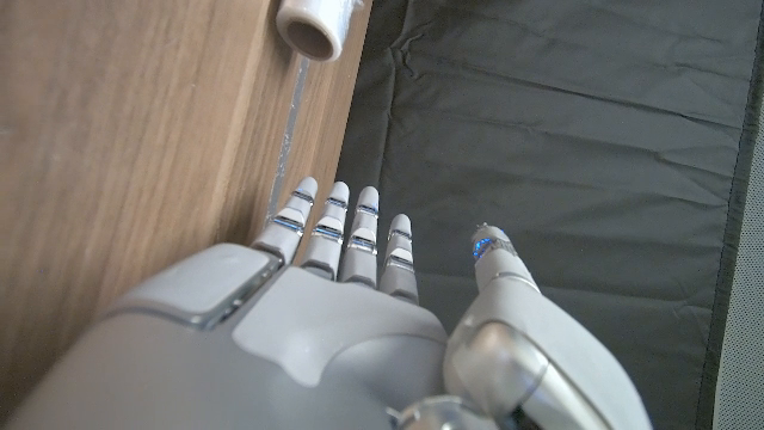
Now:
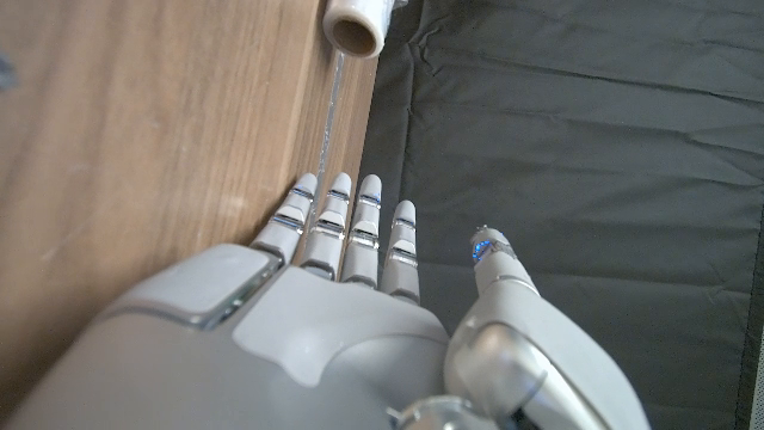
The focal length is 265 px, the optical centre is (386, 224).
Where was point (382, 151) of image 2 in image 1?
[360, 154]
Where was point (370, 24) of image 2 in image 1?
[324, 27]
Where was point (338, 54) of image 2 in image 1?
[299, 55]
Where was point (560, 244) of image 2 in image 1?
[534, 255]
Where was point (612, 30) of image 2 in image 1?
[591, 47]
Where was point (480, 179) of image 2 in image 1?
[458, 188]
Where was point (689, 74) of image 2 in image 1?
[661, 95]
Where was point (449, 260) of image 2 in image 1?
[424, 268]
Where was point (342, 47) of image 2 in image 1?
[299, 49]
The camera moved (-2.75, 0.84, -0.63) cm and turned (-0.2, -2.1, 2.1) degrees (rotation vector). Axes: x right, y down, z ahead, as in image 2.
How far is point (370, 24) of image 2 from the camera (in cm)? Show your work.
Same point in image 1: (324, 27)
Lens distortion: small, but non-square pixels can throw off triangulation
Estimated depth ≈ 18.1 cm
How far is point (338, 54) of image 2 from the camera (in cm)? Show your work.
Same point in image 1: (299, 55)
Lens distortion: small, but non-square pixels can throw off triangulation
Estimated depth ≈ 24.6 cm
